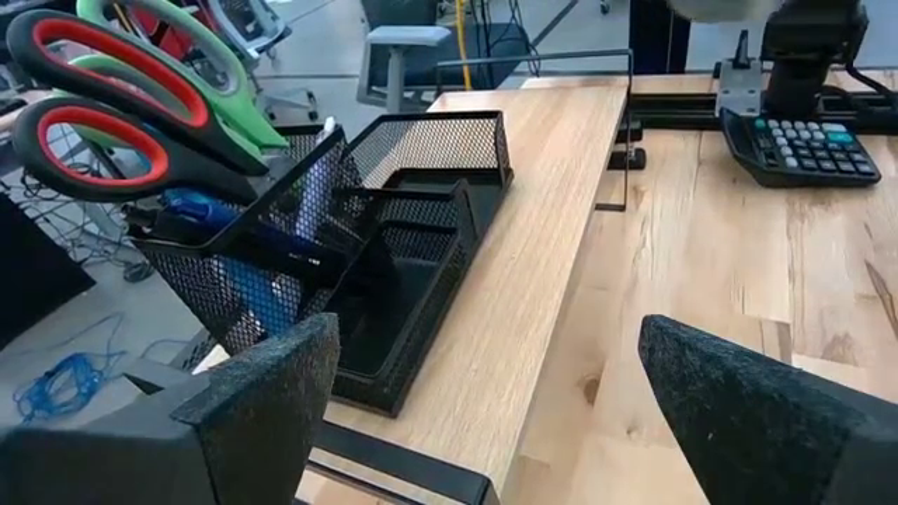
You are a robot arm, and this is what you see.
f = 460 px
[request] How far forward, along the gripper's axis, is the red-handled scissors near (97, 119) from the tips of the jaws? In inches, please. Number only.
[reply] 2.9
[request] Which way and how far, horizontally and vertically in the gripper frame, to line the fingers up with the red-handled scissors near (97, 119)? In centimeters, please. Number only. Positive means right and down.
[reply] (-14.0, -4.7)
